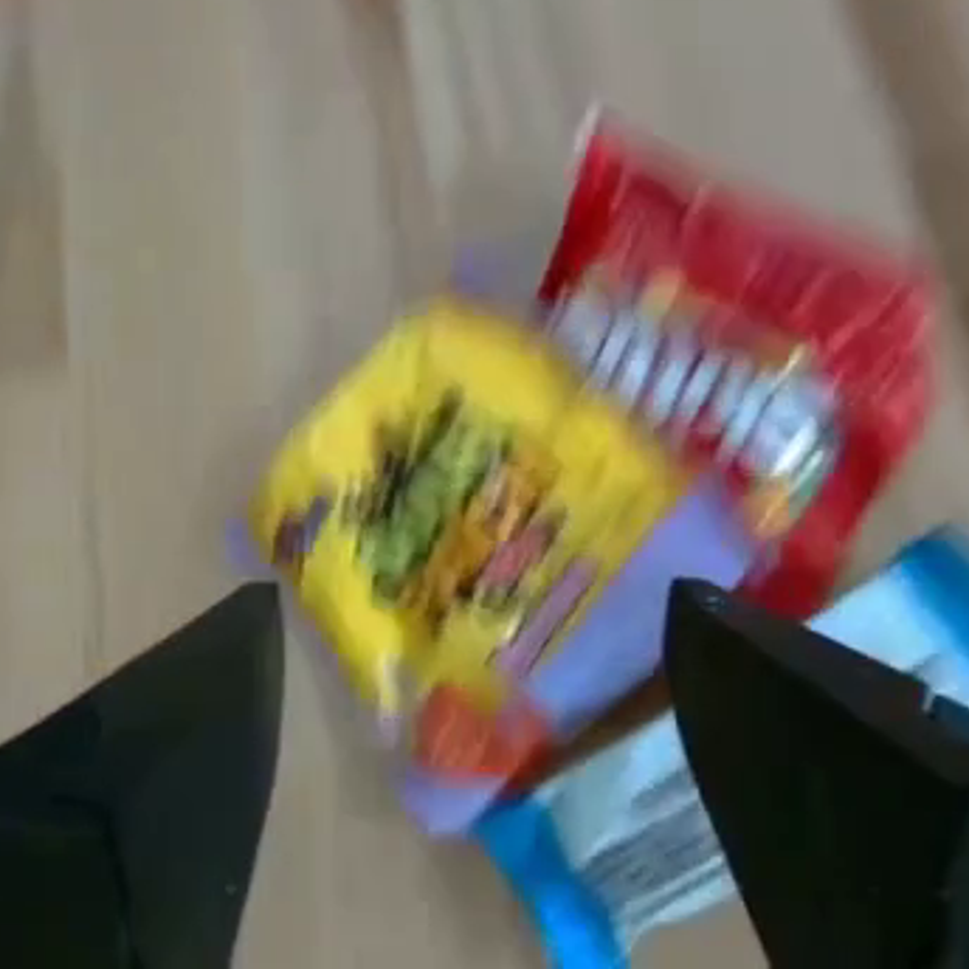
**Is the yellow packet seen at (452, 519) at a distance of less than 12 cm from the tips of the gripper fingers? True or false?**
true

